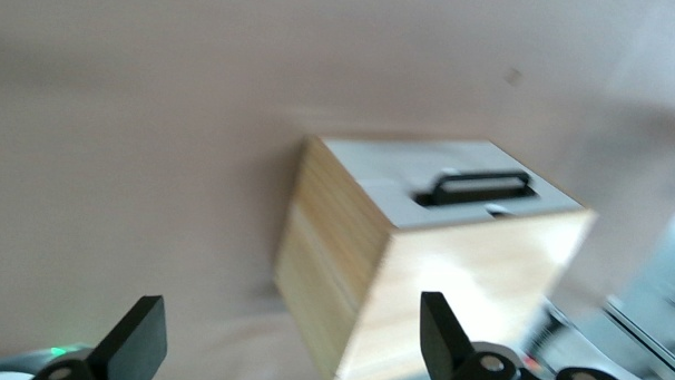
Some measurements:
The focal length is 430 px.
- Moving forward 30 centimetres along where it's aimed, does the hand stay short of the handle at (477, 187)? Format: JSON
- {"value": true}
